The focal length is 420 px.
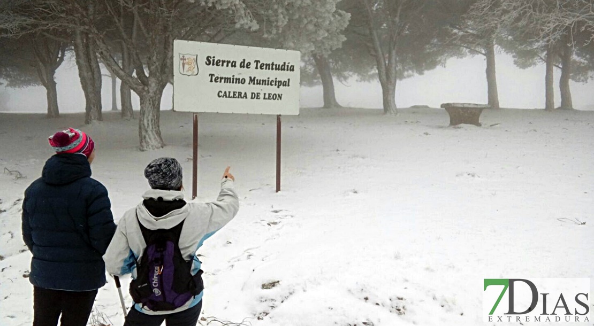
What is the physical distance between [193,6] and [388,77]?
12.2 m

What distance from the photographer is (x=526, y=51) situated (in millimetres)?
28359

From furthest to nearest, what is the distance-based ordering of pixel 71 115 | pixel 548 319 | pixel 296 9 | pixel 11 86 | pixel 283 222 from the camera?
pixel 11 86
pixel 71 115
pixel 296 9
pixel 283 222
pixel 548 319

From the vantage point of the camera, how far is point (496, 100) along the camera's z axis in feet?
84.7

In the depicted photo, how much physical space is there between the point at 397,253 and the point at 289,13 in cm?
802

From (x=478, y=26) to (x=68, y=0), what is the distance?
50.1 ft

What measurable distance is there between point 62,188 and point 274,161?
8221 millimetres

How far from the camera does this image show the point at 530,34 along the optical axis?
21.6 metres

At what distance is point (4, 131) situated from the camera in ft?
54.5

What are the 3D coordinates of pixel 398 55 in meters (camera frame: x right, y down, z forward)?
(6.96, -7.32, 28.89)

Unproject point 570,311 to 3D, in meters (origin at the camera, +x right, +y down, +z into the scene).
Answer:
(2.57, 1.39, 3.98)

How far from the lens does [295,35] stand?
11.6 meters

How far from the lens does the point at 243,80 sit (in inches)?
314

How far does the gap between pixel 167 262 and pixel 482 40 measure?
2001 centimetres

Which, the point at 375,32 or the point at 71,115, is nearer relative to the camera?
the point at 375,32

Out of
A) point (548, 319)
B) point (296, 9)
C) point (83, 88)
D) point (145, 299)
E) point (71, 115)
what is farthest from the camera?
point (71, 115)

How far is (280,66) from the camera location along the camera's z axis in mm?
8211

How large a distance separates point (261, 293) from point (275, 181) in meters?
4.68

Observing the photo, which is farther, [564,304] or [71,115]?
[71,115]

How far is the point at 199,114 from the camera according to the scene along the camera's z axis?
79.9ft

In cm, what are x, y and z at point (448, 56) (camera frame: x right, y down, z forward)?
(1144, -808, 3203)

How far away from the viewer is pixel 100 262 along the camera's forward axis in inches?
114
